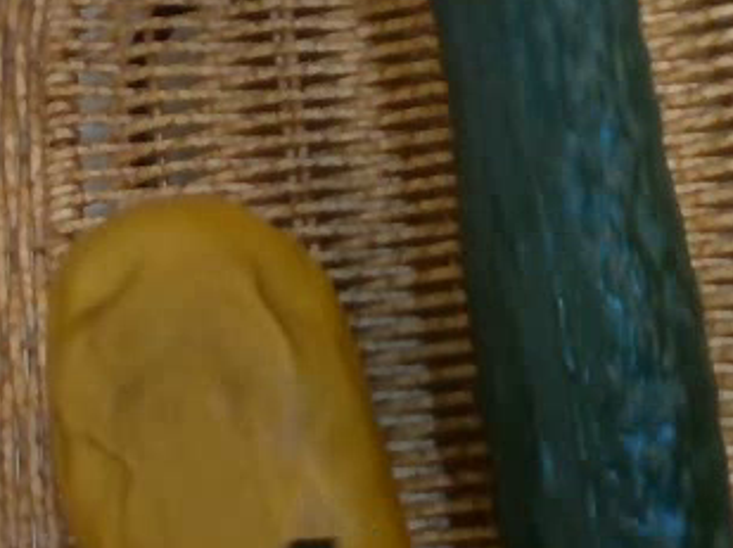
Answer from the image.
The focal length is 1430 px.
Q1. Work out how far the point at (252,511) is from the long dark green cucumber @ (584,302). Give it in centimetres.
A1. Somewhere around 5.9 cm.

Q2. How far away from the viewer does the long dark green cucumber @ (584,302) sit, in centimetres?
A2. 21.5 cm, roughly.

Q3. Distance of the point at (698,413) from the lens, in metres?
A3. About 0.213 m from the camera.

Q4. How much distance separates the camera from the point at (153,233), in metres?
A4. Maybe 0.231 m.

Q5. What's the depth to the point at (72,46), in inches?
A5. About 11.9 in from the camera.

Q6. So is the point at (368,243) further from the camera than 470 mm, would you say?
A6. No.

